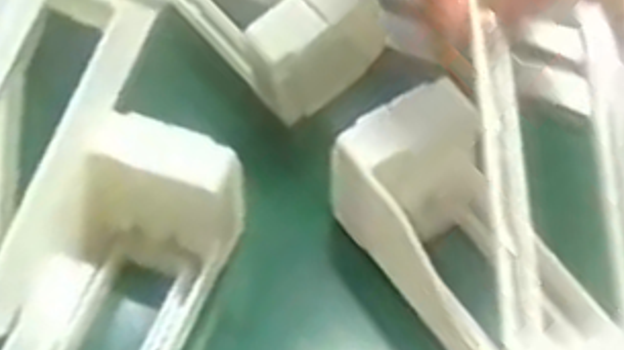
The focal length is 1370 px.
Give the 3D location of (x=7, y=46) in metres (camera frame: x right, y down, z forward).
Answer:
(-0.114, -0.048, 0.525)

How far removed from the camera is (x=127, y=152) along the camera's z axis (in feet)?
1.567

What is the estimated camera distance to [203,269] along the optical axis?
0.502 meters

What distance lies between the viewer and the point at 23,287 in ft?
1.574

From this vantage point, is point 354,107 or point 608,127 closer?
point 608,127

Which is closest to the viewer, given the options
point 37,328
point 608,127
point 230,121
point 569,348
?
point 569,348

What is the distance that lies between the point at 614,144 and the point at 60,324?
0.204 metres

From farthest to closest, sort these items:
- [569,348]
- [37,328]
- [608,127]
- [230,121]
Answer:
[230,121] > [37,328] > [608,127] > [569,348]

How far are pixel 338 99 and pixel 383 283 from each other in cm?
7.9

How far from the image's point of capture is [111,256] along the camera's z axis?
1.666ft

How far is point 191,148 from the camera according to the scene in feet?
1.577

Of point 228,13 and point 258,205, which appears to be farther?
point 228,13

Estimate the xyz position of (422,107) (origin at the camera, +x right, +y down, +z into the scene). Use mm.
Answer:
(40, -24, 493)

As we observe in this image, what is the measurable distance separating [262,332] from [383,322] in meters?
0.045

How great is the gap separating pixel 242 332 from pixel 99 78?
0.107m

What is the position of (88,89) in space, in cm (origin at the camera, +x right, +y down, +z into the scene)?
(-8.1, -3.1, 51.1)

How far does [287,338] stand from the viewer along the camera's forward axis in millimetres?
506

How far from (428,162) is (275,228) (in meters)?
0.063

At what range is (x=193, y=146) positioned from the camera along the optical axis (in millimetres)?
481

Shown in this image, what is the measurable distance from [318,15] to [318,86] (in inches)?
1.69

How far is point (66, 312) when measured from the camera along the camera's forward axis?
48.8cm

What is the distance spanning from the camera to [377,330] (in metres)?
0.506
